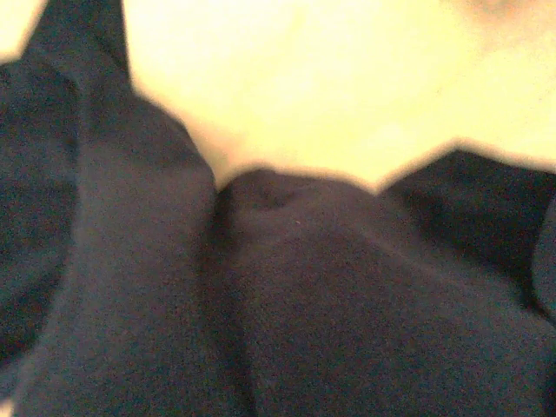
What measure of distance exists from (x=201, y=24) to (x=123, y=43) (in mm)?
80

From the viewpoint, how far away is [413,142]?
256 mm

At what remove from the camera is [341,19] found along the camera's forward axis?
274 millimetres

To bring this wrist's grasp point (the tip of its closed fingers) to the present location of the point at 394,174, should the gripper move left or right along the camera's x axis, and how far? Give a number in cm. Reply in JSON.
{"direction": "right", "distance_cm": 9.0}

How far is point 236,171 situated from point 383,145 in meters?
0.120

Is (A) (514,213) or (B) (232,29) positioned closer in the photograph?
(A) (514,213)

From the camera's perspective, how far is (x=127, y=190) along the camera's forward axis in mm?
190

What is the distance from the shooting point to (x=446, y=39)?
0.254 metres

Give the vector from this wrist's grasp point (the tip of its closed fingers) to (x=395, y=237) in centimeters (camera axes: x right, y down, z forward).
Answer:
(7.6, -1.7, 12.5)

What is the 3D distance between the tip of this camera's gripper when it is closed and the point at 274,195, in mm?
158

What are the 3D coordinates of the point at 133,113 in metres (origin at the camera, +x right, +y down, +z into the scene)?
(-0.114, -0.078, 0.276)

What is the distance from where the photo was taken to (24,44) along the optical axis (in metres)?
0.349

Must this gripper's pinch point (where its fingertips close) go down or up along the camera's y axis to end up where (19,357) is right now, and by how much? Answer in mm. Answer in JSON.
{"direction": "down", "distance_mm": 100}

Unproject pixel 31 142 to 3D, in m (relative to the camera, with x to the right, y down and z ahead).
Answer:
(-0.241, -0.067, 0.337)

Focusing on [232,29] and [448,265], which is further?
[232,29]

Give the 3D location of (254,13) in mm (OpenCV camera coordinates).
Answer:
(-16, -169, 292)

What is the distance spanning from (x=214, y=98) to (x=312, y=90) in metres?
0.086

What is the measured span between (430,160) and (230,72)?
0.179 metres

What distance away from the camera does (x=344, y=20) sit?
273 millimetres

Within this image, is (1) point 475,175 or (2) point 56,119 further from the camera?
(2) point 56,119

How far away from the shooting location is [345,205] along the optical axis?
21.5 centimetres

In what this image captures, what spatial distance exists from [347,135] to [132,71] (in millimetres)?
211

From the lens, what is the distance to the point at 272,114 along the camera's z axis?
0.931ft

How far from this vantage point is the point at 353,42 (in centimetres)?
27.1

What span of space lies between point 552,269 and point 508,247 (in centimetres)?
2.7
